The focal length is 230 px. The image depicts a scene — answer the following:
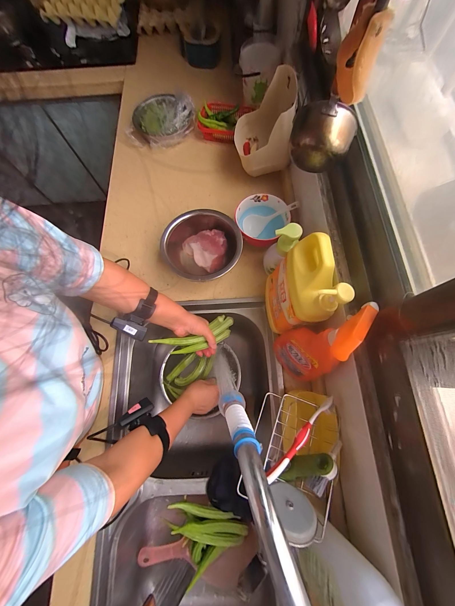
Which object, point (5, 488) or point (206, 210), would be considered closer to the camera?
point (5, 488)

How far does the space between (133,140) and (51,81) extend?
694 mm

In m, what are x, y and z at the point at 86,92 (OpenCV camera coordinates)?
(-0.657, -0.978, 1.062)

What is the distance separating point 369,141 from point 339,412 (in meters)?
0.451

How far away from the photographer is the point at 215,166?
2.636ft

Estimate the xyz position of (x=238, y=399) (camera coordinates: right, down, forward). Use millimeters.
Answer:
(17, 148, 348)

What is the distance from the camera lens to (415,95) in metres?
0.502

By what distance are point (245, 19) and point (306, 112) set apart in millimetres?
1063

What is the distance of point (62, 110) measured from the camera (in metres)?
1.090

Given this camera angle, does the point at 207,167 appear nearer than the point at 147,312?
No

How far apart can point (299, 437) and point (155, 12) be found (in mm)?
1766

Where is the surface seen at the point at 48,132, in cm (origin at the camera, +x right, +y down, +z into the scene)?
(-92.1, -87.7, 117.6)

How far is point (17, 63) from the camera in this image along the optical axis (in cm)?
102.6

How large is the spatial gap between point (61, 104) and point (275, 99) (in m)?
1.071

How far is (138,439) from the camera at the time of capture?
399 millimetres

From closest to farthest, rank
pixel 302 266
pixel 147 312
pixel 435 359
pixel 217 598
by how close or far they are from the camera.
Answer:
1. pixel 435 359
2. pixel 302 266
3. pixel 147 312
4. pixel 217 598

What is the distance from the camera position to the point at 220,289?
60.7cm

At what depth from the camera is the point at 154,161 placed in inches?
32.45

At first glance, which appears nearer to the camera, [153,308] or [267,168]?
[153,308]

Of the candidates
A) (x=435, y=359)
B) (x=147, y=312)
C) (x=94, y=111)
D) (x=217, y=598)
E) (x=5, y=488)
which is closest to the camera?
(x=5, y=488)

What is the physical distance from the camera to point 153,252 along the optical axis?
0.658m

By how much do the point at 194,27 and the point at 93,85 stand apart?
50.9 cm

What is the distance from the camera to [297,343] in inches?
16.96
